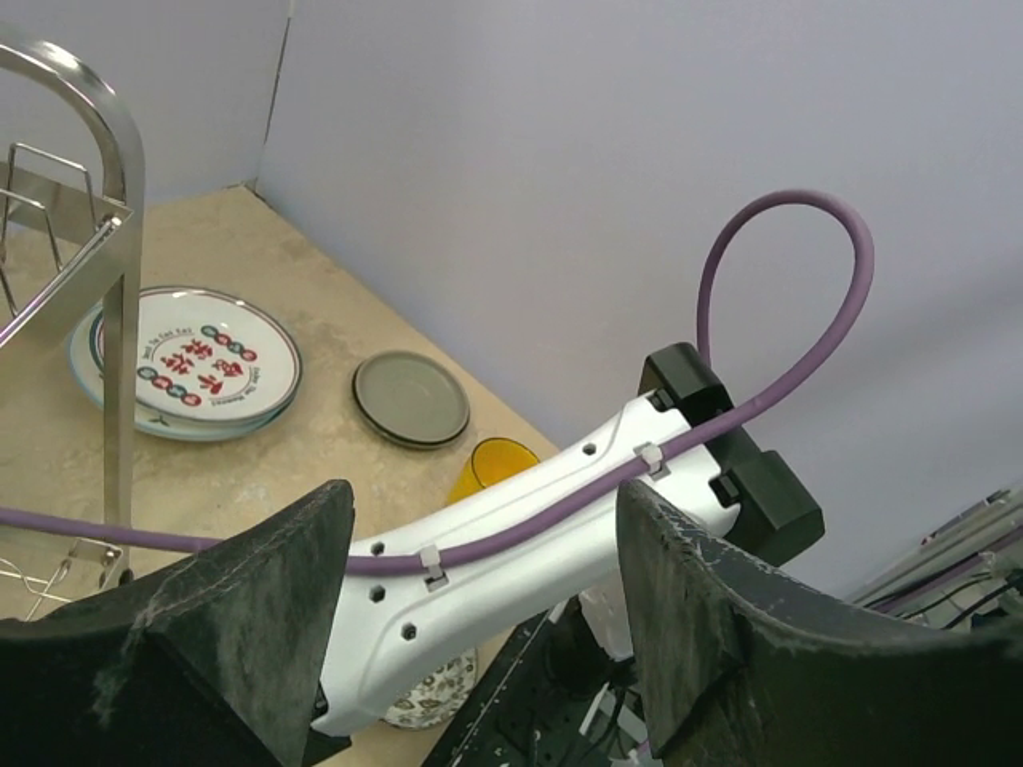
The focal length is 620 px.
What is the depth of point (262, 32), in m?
0.802
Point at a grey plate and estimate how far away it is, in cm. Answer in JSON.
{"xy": [409, 398], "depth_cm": 76.7}
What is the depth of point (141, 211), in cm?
28.7
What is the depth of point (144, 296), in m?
0.650
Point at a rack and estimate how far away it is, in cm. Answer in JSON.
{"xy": [101, 222], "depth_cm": 27.5}
